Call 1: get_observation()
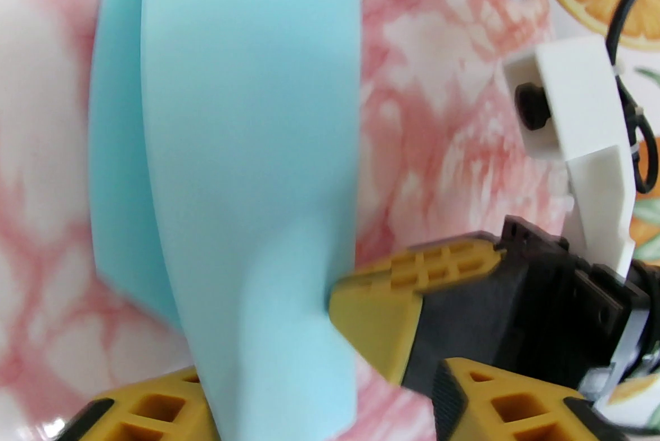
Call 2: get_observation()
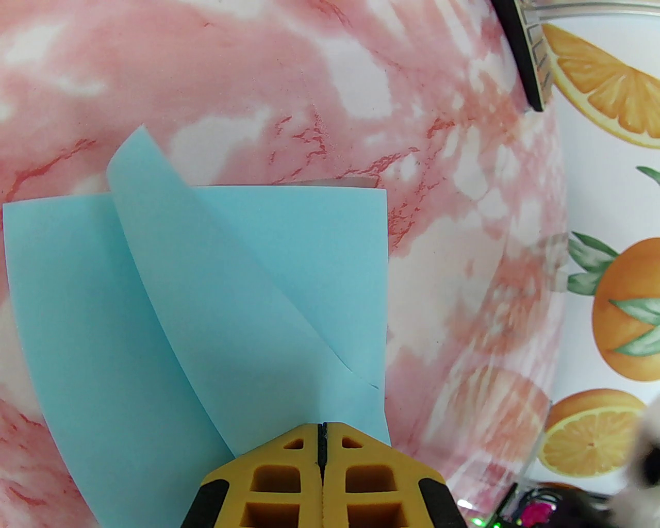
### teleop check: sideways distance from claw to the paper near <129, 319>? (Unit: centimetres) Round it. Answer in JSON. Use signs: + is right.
{"right_cm": -3}

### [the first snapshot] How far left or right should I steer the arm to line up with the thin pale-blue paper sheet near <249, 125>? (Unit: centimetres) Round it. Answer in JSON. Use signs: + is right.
{"right_cm": -2}

